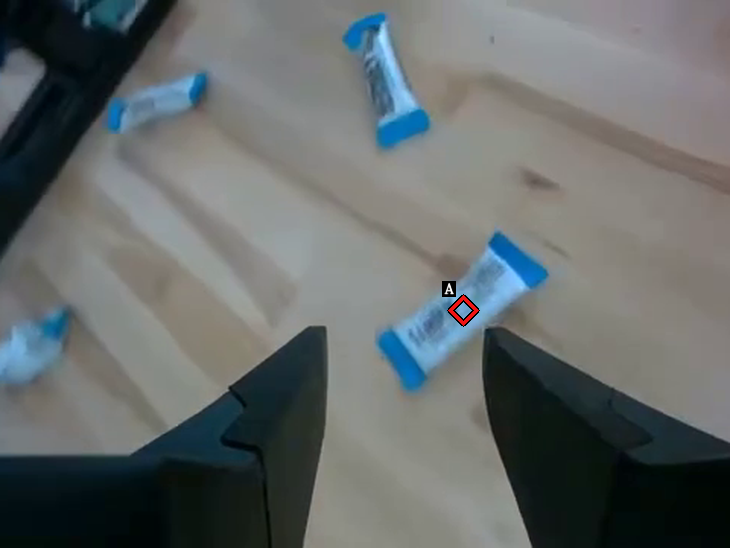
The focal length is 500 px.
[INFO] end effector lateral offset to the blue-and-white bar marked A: Right by 38 millimeters
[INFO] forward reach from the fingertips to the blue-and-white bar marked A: 143 millimeters
